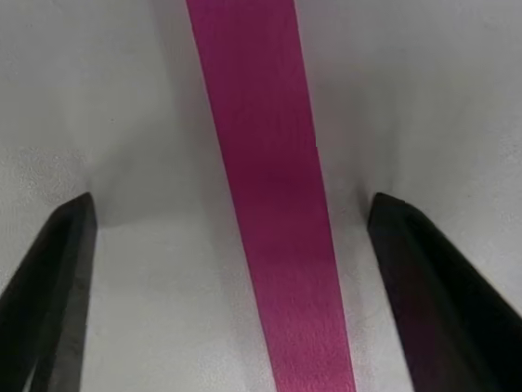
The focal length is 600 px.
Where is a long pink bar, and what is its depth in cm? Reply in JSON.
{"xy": [244, 21], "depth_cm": 10.2}
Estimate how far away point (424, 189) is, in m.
0.123
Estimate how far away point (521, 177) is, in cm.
12.2
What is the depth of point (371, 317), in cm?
13.7
